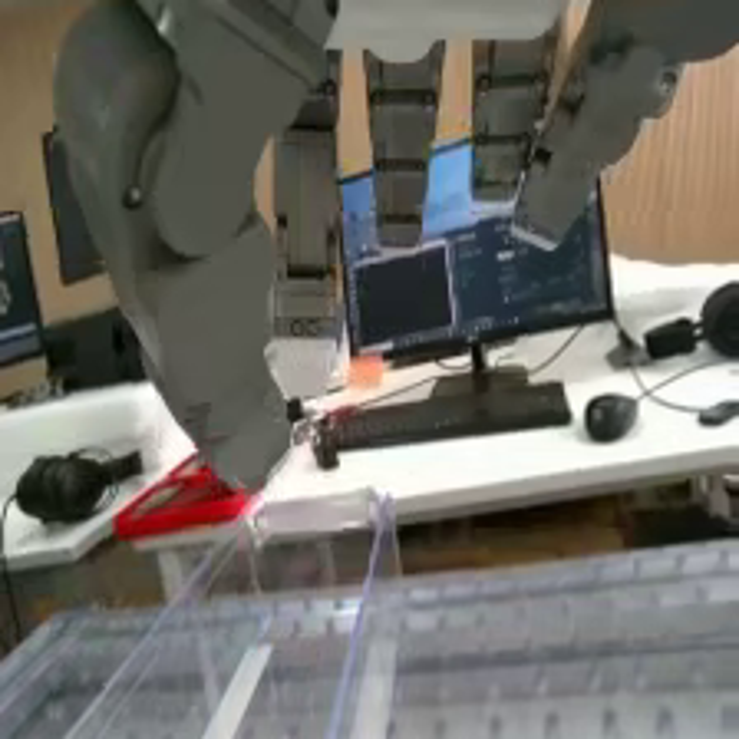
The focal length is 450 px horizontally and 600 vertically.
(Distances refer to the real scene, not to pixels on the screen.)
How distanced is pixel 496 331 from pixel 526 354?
22.0 cm

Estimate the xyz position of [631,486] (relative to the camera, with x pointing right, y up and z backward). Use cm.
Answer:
(33.0, -11.5, -57.5)

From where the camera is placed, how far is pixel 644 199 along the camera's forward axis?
7.236 feet

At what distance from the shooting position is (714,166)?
214.2 cm

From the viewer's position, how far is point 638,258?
2245mm

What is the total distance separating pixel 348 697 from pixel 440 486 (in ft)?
1.523

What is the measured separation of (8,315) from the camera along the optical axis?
4.035 feet

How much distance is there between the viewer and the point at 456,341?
95.5 centimetres

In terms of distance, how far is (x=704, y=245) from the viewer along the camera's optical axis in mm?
2194

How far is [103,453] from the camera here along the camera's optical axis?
95.1 cm

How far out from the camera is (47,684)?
319mm

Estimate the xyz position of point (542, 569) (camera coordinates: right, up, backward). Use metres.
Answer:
(0.114, -0.103, -0.306)

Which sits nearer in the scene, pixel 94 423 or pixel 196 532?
pixel 196 532

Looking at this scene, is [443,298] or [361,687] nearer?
[361,687]

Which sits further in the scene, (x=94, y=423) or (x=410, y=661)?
(x=94, y=423)

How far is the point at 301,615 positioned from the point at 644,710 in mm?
197

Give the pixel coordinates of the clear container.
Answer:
(361, 635)

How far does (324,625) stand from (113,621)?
0.189 m
